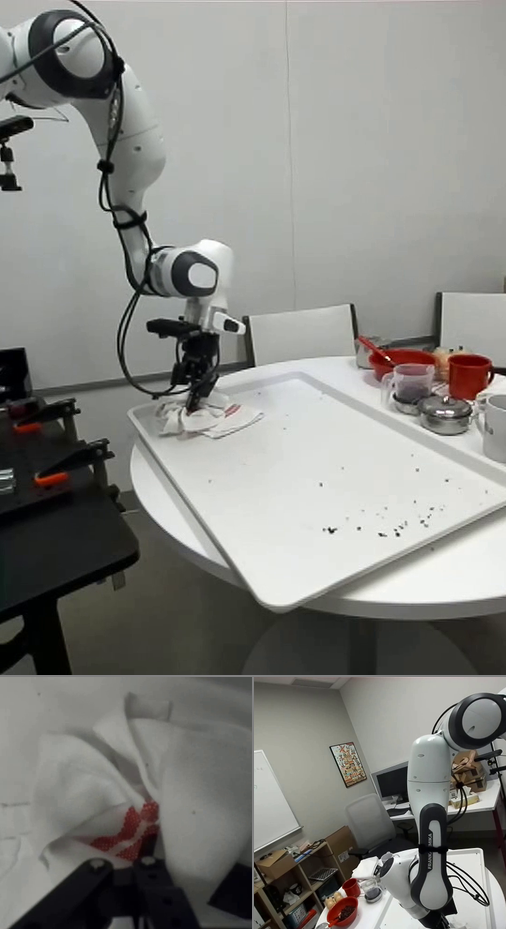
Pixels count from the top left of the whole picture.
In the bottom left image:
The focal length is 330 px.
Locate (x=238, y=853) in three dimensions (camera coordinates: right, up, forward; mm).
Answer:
(45, -20, 135)

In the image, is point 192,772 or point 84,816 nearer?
point 192,772

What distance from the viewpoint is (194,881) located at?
0.433 feet

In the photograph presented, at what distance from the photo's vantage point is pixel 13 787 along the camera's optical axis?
0.192m

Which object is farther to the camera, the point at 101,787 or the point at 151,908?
the point at 101,787

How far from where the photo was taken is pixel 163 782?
0.143 m

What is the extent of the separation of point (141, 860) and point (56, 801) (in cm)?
6.2

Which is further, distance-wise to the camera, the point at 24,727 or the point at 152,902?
the point at 24,727

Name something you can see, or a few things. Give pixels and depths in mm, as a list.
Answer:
- towel [217, 797]: 138 mm

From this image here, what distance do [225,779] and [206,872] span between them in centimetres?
3.8

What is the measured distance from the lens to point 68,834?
16.4 centimetres

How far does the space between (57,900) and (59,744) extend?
91 millimetres

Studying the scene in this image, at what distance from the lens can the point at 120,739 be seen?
6.25 inches

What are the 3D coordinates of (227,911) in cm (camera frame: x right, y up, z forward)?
(4.1, -4.4, 13.5)

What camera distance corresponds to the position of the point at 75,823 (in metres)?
0.163

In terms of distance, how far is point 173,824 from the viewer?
0.138 meters

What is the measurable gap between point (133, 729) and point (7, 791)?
0.085m

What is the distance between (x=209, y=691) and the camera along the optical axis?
19.7 centimetres
